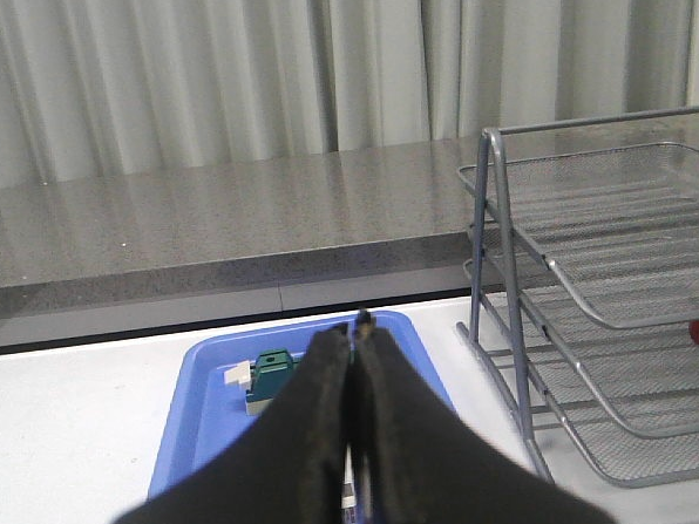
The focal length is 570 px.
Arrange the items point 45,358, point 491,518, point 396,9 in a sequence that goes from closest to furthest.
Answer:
1. point 491,518
2. point 45,358
3. point 396,9

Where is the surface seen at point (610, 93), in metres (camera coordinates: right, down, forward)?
(0.586, -0.380, 1.285)

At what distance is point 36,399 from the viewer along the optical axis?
0.66 meters

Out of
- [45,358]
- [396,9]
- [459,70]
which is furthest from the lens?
[459,70]

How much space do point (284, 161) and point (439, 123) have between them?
14.08 inches

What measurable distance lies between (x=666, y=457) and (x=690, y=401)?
0.260ft

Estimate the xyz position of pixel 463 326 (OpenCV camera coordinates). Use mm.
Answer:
(137, 77, 692)

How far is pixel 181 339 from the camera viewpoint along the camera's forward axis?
2.463 feet

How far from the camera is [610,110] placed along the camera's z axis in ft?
4.26

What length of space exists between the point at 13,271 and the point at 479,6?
98.7cm

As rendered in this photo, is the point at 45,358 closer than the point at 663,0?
Yes

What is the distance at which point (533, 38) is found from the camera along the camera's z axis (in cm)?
123.5

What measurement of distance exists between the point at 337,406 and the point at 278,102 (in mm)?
1245

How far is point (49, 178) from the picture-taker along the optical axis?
1289 mm

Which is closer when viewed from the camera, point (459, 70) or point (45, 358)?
point (45, 358)

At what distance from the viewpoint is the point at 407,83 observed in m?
1.23

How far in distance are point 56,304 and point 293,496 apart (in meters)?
0.77

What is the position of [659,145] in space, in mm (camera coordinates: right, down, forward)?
(362, -136, 671)

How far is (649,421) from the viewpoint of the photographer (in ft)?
1.61

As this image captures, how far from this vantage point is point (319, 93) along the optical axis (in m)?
1.24

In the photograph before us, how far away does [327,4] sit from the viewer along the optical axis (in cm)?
118.0

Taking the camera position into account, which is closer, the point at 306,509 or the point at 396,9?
the point at 306,509
